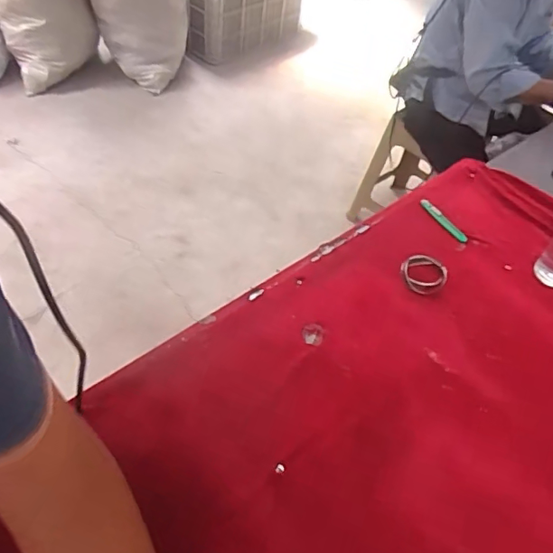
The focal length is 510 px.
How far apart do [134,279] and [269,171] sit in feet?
2.399

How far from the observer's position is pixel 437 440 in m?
0.669

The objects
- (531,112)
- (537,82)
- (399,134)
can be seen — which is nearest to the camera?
(537,82)

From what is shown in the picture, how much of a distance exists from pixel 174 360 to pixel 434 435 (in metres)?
0.368

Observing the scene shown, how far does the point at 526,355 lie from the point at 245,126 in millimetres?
1653

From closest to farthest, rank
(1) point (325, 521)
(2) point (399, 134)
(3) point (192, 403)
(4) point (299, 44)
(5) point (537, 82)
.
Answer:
(1) point (325, 521) → (3) point (192, 403) → (5) point (537, 82) → (2) point (399, 134) → (4) point (299, 44)

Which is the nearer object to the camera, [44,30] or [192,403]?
[192,403]

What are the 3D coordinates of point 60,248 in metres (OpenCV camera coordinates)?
(-0.691, -0.088, 1.620)

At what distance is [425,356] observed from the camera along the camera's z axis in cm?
75.1

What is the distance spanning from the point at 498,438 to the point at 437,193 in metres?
0.472

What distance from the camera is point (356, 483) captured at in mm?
635

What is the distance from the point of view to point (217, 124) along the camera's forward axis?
2121 mm

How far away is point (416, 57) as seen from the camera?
140.1 centimetres

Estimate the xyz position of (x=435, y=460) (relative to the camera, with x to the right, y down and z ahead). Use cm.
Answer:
(20.4, 23.6, 65.2)

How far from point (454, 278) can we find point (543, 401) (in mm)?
231

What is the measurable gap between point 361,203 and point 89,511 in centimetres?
148.1

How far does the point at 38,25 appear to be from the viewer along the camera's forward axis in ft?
6.548

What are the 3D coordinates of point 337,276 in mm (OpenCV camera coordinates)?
(100, 1, 835)

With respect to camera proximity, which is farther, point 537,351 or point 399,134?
point 399,134

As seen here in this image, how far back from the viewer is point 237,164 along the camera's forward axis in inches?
78.80

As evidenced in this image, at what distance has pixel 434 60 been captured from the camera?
135.1 centimetres

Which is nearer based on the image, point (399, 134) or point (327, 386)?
point (327, 386)

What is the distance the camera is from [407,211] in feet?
3.075
